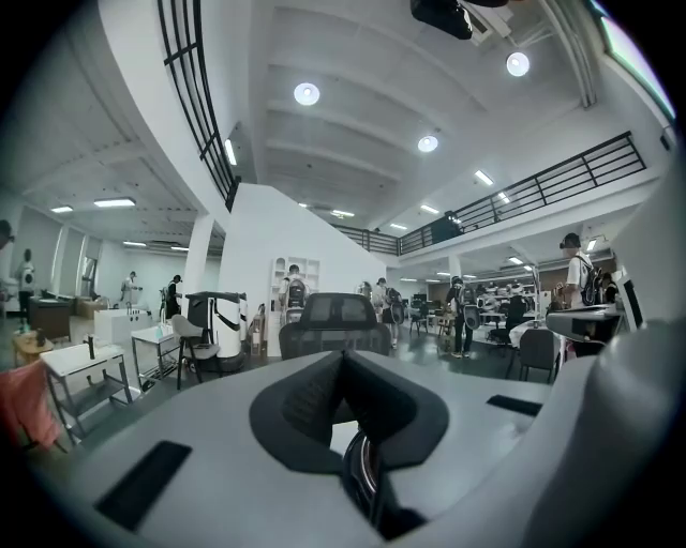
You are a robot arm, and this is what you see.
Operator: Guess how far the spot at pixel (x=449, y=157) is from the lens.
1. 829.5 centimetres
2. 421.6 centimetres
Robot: 2
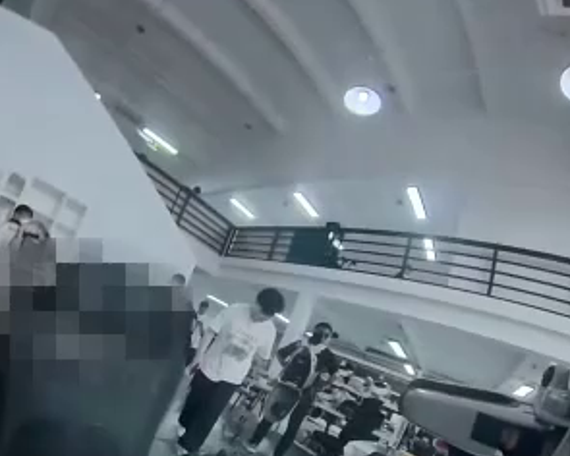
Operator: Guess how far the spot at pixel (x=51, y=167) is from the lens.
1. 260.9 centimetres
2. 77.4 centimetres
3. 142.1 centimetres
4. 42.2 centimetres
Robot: 1
